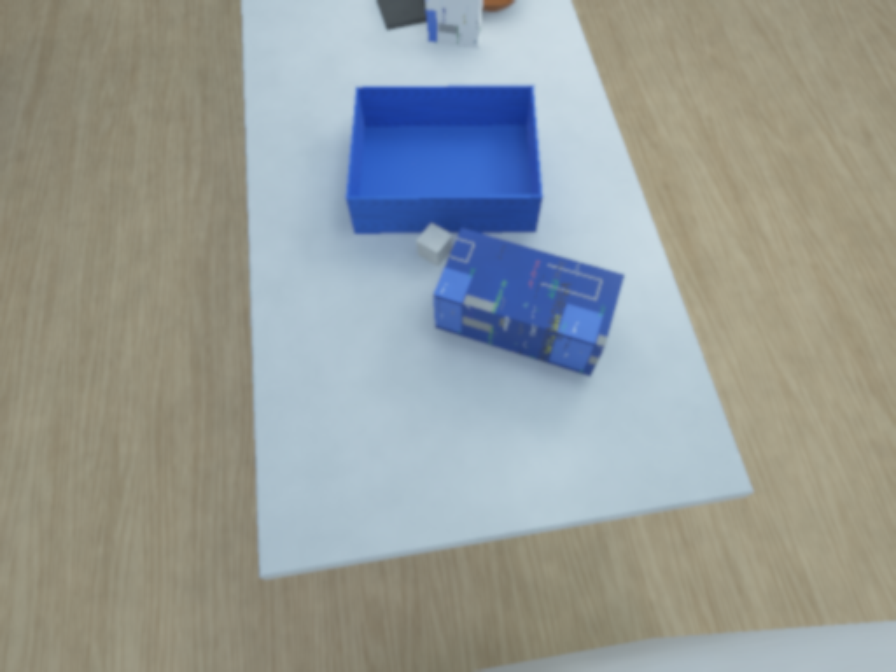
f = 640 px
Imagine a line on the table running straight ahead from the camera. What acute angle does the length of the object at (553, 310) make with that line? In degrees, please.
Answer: 69
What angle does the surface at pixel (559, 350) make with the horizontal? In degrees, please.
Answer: 90
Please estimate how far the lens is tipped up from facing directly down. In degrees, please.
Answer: 26
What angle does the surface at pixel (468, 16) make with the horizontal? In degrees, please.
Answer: 90
